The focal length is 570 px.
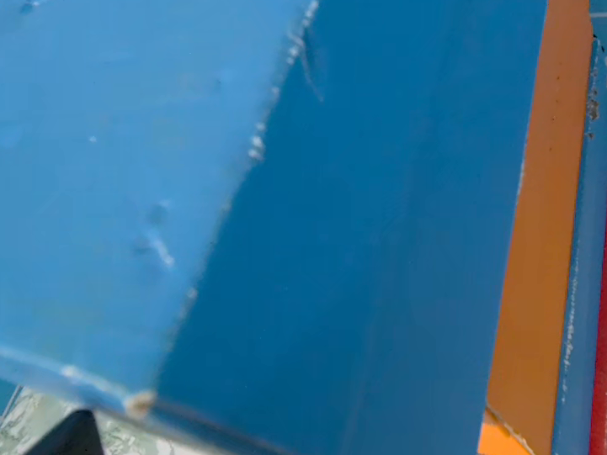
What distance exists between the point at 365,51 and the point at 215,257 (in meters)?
0.046

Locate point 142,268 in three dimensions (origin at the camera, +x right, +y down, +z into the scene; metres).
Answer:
(-0.022, 0.005, 0.085)

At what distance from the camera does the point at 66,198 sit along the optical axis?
100mm

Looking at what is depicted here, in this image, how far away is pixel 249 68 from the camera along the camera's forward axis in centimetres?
9.1

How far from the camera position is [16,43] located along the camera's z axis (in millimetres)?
149

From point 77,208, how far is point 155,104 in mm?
20

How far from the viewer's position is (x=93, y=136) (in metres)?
0.103

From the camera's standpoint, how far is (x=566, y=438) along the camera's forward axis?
296mm

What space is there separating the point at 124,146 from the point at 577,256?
289 millimetres

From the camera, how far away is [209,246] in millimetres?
80

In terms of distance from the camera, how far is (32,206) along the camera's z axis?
0.104m

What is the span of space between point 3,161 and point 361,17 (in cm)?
7.6

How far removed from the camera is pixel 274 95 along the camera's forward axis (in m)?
0.086

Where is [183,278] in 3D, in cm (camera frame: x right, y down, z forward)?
(-1.5, 0.6, 8.0)

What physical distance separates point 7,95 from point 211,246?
0.083 m

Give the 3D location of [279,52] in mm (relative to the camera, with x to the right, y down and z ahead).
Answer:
(-3, -27, 89)

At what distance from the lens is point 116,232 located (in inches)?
3.55
